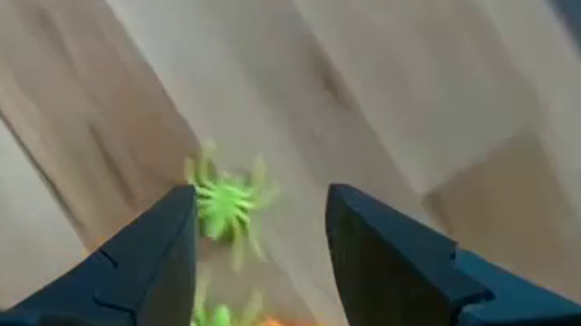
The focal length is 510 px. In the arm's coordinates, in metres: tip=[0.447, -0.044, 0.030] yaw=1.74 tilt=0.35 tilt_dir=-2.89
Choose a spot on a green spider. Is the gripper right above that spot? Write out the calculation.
Green spider: at (227, 206)
Where the gripper would land: (260, 181)
Error right in the image ~ -0.010 m
Error up in the image ~ -0.006 m
Image right, in the arm's axes = (cos(yaw), sin(yaw)) = (cos(1.74), sin(1.74)) = (-0.168, 0.986)
Image up, in the arm's axes = (-sin(yaw), cos(yaw)) = (-0.986, -0.168)
Move = error right * image right + error up * image up = -0.010 * (-0.168, 0.986) + (-0.006) * (-0.986, -0.168) = (0.008, -0.009) m
Goal = tip + move = (0.447, -0.044) + (0.008, -0.009) = (0.455, -0.053) m
Length of the move = sqrt(0.008**2 + (-0.009)**2) = 0.012 m
Lined up (within 0.02 m)? 0.012 < 0.02, so yes
